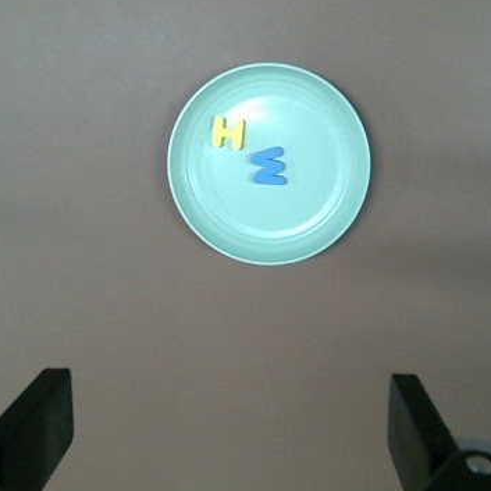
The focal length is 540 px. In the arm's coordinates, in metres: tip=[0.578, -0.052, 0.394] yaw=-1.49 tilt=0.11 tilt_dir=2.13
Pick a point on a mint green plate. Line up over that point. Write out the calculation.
Mint green plate: pixel (269, 198)
Where the gripper would land: (292, 204)
Offset right in the picture ≈ -0.024 m
Offset up in the picture ≈ 0.007 m
Picture right, in the arm's axes = (cos(yaw), sin(yaw)) = (cos(-1.49), sin(-1.49)) = (0.081, -0.997)
Picture up, in the arm's axes = (-sin(yaw), cos(yaw)) = (0.997, 0.081)
Move = offset right · picture right + offset up · picture up = -0.024 · (0.081, -0.997) + 0.007 · (0.997, 0.081) = (0.005, 0.024) m
Goal = tip + move = (0.578, -0.052) + (0.005, 0.024) = (0.583, -0.028) m
Length of the move = √(0.005² + 0.024²) = 0.025 m
Lined up to begin with (within 0.02 m)? 0.025 ≥ 0.02, so no
